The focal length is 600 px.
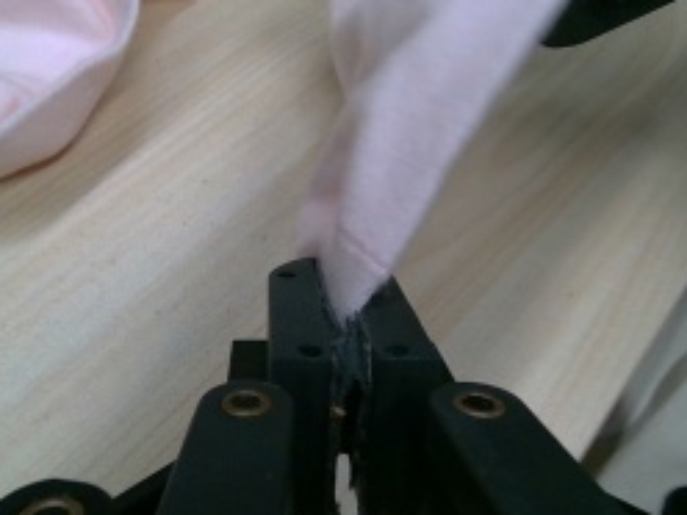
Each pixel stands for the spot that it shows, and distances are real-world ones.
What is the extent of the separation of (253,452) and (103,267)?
0.337 feet

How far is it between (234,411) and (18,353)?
0.09 meters

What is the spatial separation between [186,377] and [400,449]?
0.07 meters

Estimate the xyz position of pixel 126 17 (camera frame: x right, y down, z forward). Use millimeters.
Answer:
(-59, -65, 159)

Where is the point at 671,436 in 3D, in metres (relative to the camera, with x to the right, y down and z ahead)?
(0.105, 0.058, 0.204)

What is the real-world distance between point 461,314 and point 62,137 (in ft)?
0.38

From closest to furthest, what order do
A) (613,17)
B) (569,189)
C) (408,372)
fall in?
(408,372) < (613,17) < (569,189)

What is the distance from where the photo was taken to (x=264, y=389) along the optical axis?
0.07 meters

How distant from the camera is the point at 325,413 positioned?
8.1 cm

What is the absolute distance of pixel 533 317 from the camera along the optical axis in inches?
6.71

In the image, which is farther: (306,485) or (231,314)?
(231,314)

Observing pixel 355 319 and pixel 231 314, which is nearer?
pixel 355 319

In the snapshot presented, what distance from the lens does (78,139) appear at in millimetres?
166

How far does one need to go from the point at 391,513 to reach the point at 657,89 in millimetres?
203

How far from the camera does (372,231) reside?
0.329ft

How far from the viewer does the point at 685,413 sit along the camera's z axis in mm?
207

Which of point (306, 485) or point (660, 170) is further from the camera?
point (660, 170)

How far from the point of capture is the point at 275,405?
70 mm

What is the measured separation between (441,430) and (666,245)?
0.15 meters

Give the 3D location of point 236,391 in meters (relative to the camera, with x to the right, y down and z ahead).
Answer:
(-0.013, 0.017, 0.073)

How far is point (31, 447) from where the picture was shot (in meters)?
0.12

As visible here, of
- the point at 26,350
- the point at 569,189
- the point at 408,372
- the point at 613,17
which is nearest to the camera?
the point at 408,372

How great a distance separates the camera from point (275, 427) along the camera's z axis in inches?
2.63
